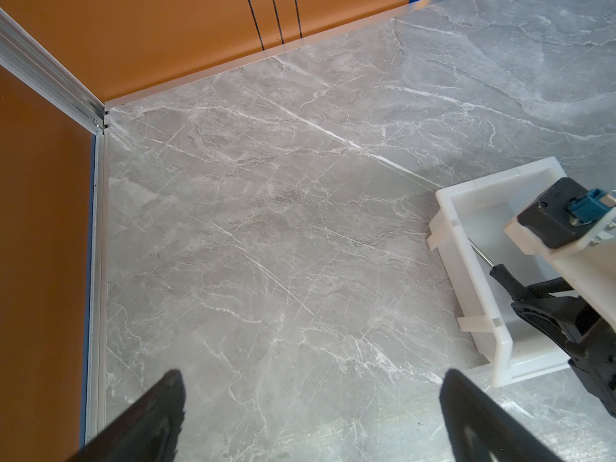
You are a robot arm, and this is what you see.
**Question:** Hey, is the screwdriver seen at (x=499, y=274) within 20in of your fingertips right now?
**Answer:** Yes

**Question:** Where does the bin seen at (x=466, y=255) sit, left or right, with respect to the gripper?
**Answer:** Going by the photo, right.

**Question:** With 4in more along my pointing direction, would I still be short of the bin seen at (x=466, y=255)?
**Answer:** Yes

